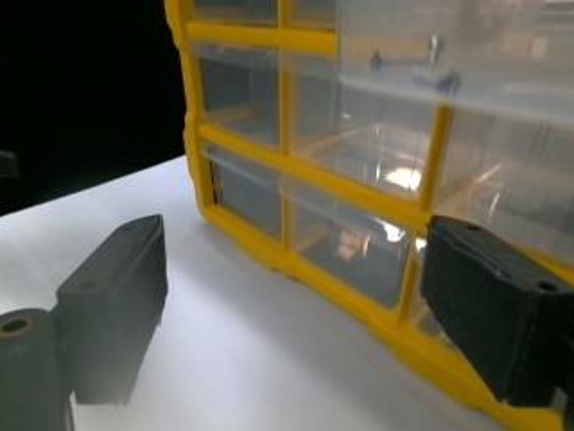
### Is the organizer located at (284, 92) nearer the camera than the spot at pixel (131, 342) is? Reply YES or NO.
NO

